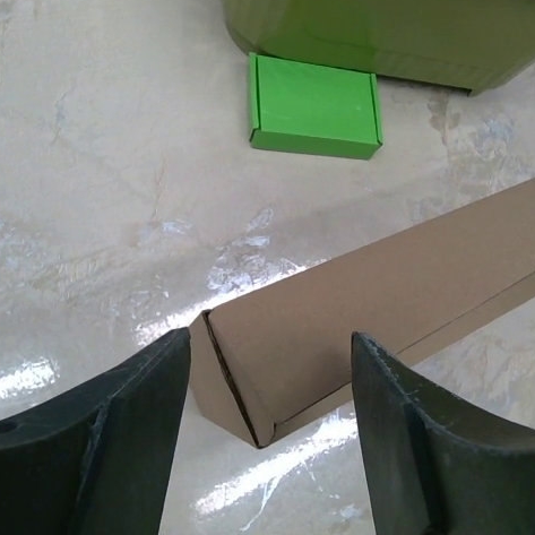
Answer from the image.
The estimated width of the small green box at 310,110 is 8.7 cm.
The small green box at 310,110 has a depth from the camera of 41.2 cm.
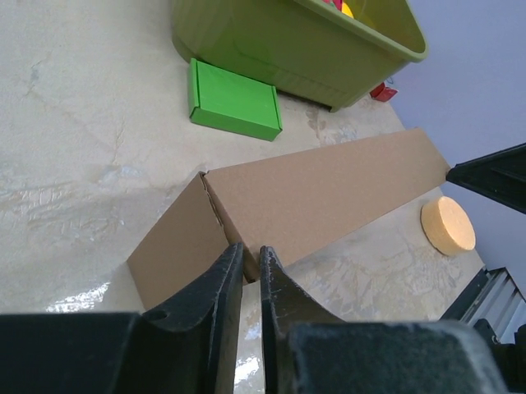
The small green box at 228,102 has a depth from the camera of 41.6 cm.
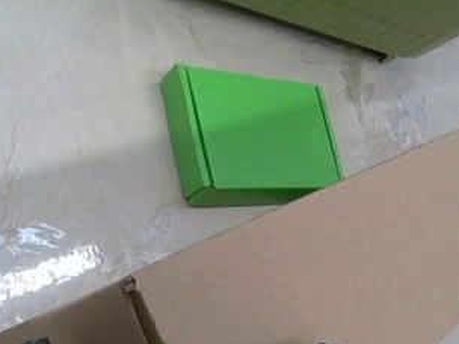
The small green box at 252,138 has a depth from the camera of 38.2 cm.
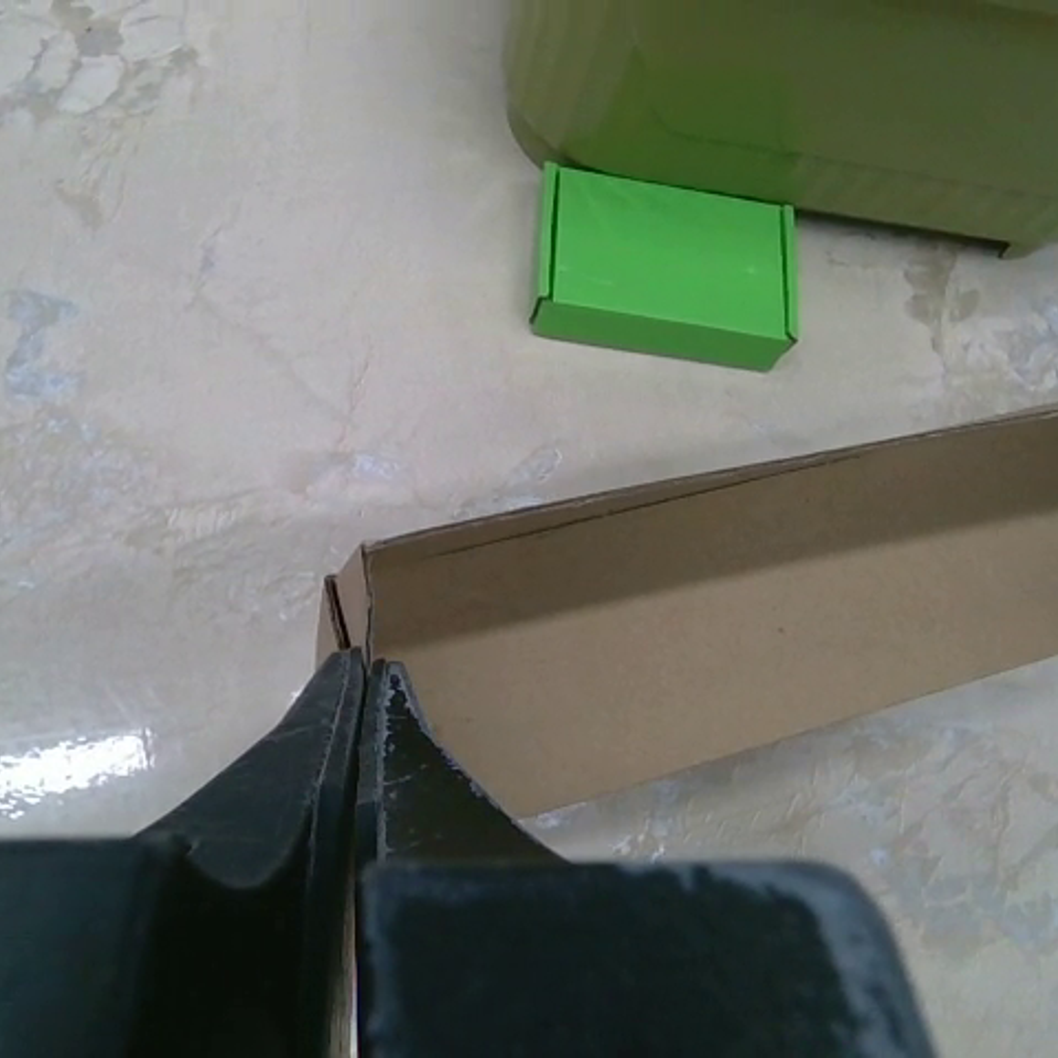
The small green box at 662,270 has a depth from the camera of 41.7 cm.
